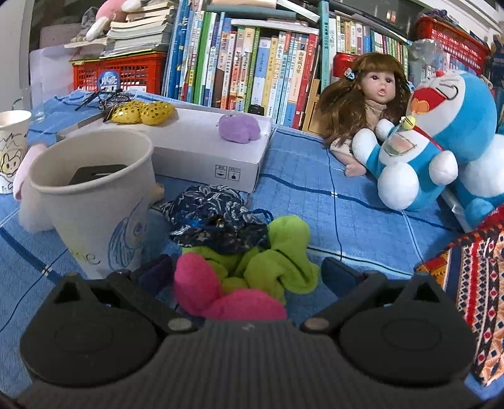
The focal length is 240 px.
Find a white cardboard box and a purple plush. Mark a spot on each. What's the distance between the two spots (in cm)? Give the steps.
White cardboard box: pixel (202, 155), depth ≈ 23.0 cm
Purple plush: pixel (240, 128), depth ≈ 35.5 cm
Gap in the image plane ≈ 7.5 cm
Depth gap = 35.5 - 23.0 = 12.5 cm
Distance = √(gap in the image plane² + depth gap²) = √(7.5² + 12.5²) = 14.6 cm
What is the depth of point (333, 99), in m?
0.390
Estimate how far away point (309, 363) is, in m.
0.041
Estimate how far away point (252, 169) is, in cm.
23.1
